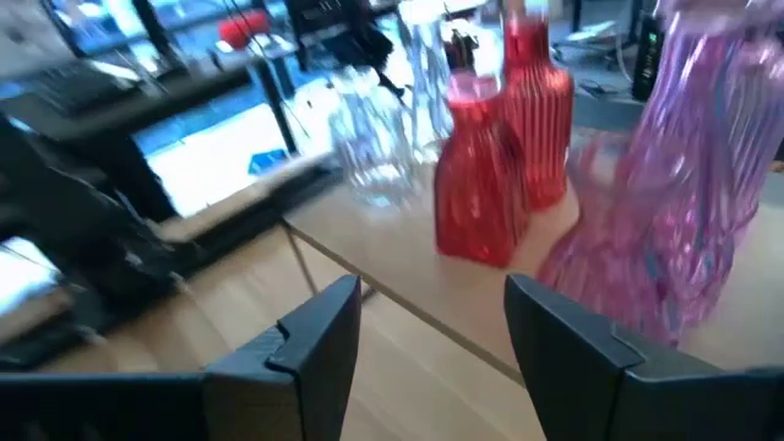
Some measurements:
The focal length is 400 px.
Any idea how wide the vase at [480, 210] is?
4.8 centimetres
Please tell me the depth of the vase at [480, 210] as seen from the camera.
23.3 centimetres
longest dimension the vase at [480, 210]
11.0 centimetres
